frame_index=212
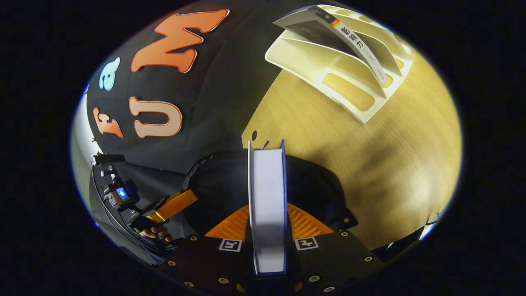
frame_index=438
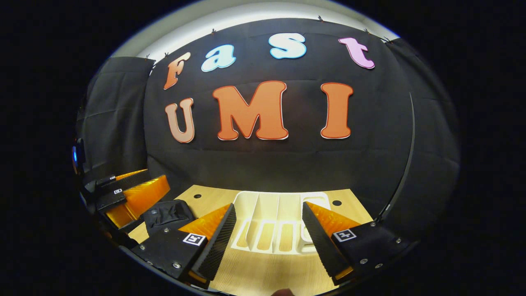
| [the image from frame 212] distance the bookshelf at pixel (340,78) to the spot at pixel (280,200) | 36 centimeters |
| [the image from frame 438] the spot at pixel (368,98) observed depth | 40 centimeters |
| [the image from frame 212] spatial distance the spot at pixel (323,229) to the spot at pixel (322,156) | 26 centimeters |
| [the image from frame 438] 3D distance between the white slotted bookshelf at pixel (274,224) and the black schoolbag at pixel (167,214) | 48 centimeters |
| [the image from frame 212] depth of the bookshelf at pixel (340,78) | 26 centimeters |
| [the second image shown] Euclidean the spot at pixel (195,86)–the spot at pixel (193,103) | 11 centimeters |
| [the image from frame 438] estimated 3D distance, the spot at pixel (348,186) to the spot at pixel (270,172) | 43 centimeters |
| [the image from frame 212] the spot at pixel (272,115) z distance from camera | 53 centimeters |
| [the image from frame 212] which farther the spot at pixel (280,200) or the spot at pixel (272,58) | The spot at pixel (272,58) |
